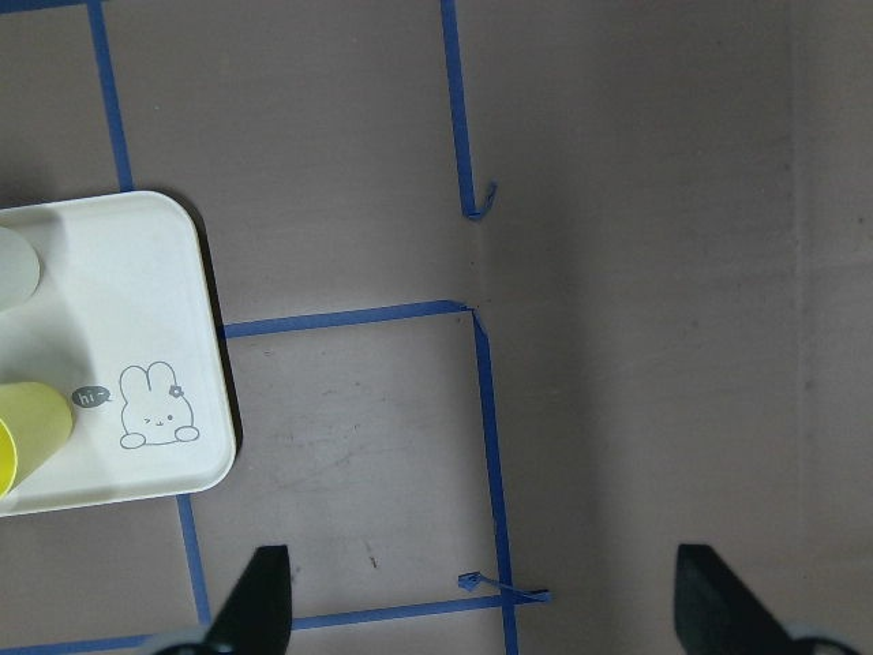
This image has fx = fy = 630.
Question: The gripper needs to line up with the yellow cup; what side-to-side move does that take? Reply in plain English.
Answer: Should be 289mm left.

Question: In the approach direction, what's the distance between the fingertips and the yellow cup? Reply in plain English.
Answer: Roughly 263mm.

